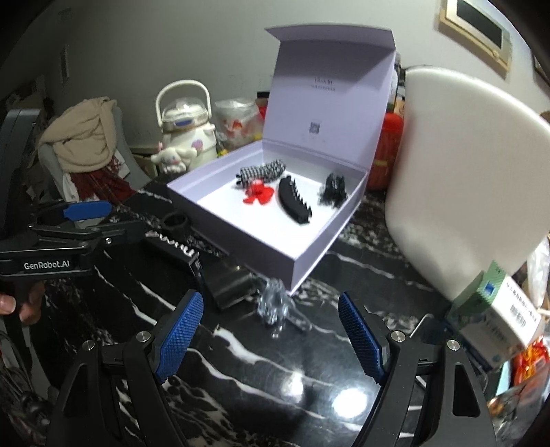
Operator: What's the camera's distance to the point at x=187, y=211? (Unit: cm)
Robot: Around 27.5 cm.
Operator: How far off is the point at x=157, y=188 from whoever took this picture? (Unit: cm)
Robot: Around 38.9 cm.
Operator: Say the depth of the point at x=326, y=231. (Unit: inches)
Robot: Around 8.6 in.
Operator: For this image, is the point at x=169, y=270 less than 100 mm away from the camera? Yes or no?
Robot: No.
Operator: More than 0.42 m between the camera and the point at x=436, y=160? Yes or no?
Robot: No.
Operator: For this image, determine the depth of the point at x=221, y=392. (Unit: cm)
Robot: Around 14.5 cm.
